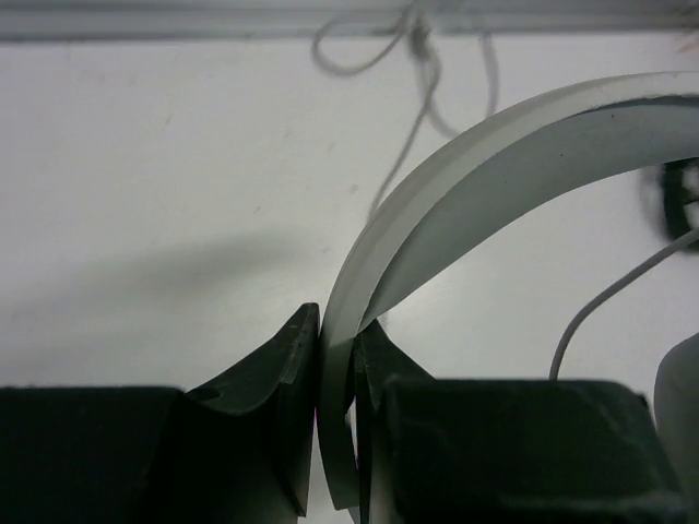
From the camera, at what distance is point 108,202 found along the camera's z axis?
0.35m

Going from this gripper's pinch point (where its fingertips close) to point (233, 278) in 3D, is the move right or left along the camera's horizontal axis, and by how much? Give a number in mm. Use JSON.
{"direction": "left", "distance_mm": 99}

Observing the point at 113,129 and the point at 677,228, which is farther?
the point at 677,228

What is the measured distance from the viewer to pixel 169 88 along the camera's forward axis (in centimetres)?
37.6

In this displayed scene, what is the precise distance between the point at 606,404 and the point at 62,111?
1.404 ft

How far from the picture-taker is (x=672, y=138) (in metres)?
0.12

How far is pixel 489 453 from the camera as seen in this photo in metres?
0.03

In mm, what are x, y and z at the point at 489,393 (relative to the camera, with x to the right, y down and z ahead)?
(11, 10, 33)

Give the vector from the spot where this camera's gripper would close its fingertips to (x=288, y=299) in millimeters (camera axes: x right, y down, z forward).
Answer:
(-52, 13, 241)

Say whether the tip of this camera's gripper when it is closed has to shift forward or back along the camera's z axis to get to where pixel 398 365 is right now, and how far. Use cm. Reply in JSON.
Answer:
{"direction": "back", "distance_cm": 5.9}

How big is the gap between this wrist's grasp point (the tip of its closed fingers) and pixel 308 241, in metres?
0.26

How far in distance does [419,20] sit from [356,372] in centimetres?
50.6

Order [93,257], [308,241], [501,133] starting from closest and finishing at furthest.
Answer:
1. [501,133]
2. [93,257]
3. [308,241]

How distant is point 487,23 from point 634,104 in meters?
0.49

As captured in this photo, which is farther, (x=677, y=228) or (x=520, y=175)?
(x=677, y=228)

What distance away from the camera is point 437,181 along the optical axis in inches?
4.22

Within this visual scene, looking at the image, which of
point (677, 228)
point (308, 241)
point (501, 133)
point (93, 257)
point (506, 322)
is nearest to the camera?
point (501, 133)

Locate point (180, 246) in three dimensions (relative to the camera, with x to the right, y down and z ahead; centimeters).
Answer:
(-14.7, -1.9, 36.4)

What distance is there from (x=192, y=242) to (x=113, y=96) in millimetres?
141

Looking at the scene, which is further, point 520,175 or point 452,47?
point 452,47

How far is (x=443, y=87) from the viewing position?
1.564ft

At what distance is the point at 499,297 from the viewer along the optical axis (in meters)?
0.47

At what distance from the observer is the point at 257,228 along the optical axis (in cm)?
38.8

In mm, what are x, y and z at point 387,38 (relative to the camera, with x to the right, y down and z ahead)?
(38, -249, 461)

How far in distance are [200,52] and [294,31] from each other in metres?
0.10

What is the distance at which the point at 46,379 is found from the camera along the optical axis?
0.32 metres

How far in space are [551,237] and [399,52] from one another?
27.3 centimetres
